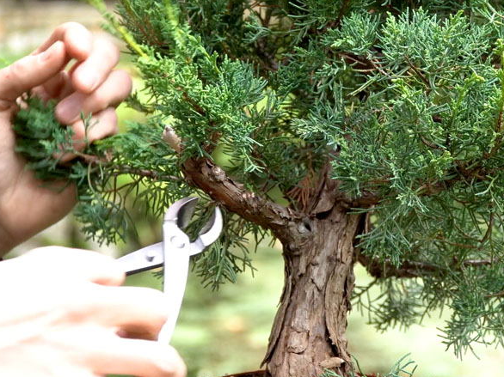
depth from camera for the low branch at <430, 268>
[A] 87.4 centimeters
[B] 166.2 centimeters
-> [A] 87.4 centimeters
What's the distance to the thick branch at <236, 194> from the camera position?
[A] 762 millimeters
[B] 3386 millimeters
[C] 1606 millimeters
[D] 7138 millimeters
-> [A] 762 millimeters
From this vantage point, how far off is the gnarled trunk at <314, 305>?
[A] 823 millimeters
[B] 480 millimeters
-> [A] 823 millimeters
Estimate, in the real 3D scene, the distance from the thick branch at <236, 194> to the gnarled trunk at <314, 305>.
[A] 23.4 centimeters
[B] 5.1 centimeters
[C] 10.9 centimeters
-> [C] 10.9 centimeters
